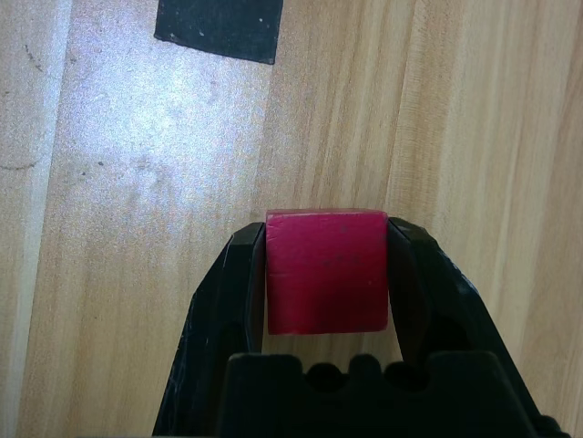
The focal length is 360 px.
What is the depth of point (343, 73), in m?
0.149
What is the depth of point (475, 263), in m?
0.158
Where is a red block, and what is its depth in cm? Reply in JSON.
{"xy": [326, 271], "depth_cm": 11.3}
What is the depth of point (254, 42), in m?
0.144
